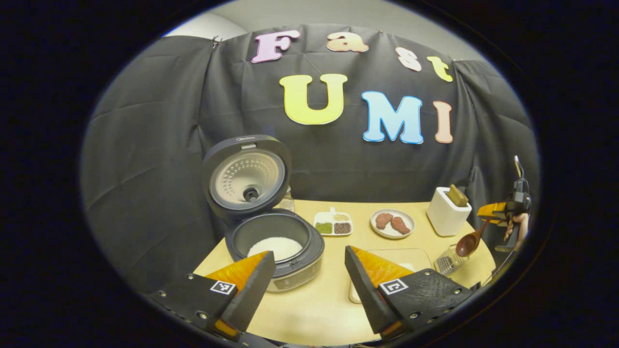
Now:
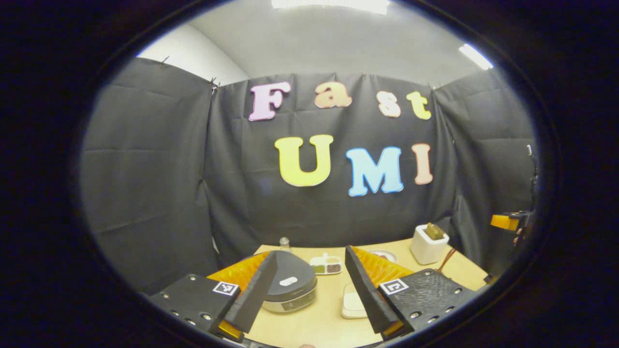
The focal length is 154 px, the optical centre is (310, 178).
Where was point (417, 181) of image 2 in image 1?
[437, 137]
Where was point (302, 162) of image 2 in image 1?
[310, 99]
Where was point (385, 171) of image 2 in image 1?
[404, 119]
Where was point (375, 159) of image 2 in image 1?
[394, 105]
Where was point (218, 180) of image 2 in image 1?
[215, 124]
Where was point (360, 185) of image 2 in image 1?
[376, 129]
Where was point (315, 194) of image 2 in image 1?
[324, 136]
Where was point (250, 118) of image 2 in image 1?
[253, 60]
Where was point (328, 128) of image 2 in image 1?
[341, 69]
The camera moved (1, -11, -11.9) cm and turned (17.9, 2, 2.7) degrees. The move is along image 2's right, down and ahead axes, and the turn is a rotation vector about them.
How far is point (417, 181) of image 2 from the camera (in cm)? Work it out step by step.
Same point in image 1: (437, 137)
Lens distortion: too large to triangulate
Depth by eye ≈ 90.2 cm
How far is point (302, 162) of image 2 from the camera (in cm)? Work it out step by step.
Same point in image 1: (310, 99)
Lens distortion: too large to triangulate
Depth by eye ≈ 94.9 cm
